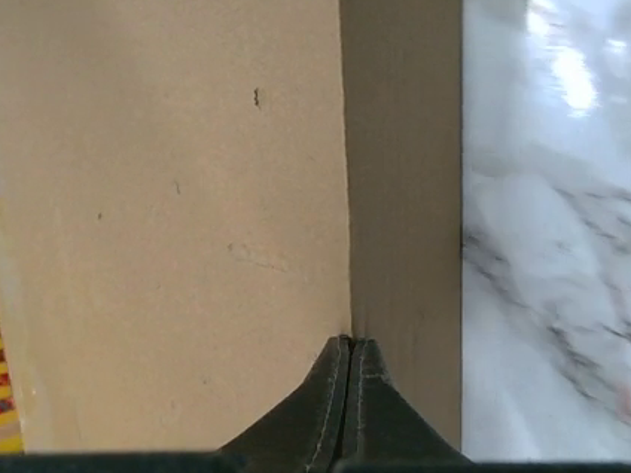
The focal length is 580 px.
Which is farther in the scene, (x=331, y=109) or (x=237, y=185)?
(x=237, y=185)

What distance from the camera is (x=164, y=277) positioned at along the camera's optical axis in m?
0.193

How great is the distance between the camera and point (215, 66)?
170 millimetres

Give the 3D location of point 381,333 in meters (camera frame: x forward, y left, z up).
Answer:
(0.156, -0.018, -0.026)

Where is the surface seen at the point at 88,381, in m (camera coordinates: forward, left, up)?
(0.231, 0.087, -0.056)

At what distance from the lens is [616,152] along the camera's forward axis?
15.2cm

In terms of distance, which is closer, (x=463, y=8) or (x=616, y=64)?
(x=616, y=64)

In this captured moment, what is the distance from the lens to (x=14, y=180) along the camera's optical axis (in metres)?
0.243

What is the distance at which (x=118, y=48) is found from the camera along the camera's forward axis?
0.195 meters

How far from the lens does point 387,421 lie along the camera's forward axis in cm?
8.8

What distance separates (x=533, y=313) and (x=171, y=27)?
138 millimetres

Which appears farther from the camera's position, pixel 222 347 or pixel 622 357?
pixel 222 347

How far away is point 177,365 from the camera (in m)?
0.195

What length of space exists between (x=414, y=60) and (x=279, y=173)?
0.049 meters

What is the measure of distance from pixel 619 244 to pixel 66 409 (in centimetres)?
21.6

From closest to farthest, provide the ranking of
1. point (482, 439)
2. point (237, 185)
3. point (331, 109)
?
point (331, 109)
point (237, 185)
point (482, 439)

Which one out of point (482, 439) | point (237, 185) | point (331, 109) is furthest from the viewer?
point (482, 439)

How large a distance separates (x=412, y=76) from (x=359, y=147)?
0.098ft

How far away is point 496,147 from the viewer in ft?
0.571

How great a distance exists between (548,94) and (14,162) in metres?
0.199

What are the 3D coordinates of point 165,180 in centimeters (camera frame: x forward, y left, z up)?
(18.7, 4.6, 1.7)

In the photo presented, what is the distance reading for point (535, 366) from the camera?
0.175 meters

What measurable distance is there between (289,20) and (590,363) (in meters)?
0.128
